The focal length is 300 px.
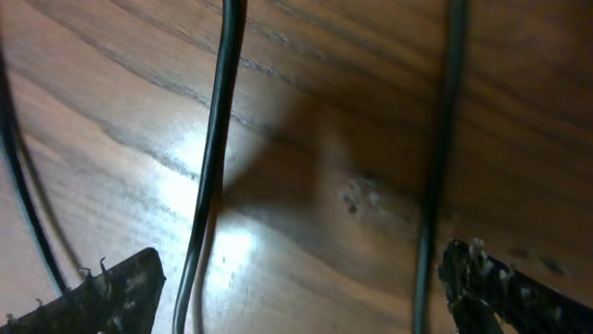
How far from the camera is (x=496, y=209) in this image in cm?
9.4

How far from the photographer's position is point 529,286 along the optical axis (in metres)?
0.064

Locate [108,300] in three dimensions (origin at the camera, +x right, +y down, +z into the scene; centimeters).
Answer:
(-4.4, 3.2, 7.1)

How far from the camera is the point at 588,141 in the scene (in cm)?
8.4

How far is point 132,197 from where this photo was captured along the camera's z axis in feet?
0.379

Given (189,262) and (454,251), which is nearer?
(454,251)

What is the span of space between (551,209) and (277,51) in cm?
9.7

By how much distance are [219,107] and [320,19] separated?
0.135 feet

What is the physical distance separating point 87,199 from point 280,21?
10.2cm

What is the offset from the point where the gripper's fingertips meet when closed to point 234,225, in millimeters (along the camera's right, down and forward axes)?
(-22, -12, 17)

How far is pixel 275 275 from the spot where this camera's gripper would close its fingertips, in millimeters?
24

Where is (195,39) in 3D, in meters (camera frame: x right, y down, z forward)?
(-0.030, -0.039, 0.093)

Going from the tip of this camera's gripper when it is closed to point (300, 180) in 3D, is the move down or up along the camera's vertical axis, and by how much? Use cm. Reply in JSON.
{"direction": "up", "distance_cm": 3.0}

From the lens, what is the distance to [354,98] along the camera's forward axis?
0.091 m

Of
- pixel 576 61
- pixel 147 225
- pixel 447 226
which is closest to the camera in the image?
pixel 576 61

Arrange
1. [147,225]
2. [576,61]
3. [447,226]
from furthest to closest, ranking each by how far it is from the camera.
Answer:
[147,225] > [447,226] > [576,61]

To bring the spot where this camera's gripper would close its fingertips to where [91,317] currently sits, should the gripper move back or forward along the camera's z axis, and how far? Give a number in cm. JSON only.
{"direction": "back", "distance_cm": 3.0}

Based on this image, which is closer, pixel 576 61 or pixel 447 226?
pixel 576 61

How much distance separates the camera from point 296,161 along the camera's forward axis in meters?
0.100

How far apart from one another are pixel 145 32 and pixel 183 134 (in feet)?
0.111

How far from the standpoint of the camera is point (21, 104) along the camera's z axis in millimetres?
110

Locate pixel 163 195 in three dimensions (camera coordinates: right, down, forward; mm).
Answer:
(-49, 11, 113)

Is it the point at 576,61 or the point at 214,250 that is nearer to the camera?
the point at 576,61

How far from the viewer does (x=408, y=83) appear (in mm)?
87

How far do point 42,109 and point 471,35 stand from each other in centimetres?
14.4

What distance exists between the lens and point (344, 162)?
3.84 inches

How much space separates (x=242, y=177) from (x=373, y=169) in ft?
0.146
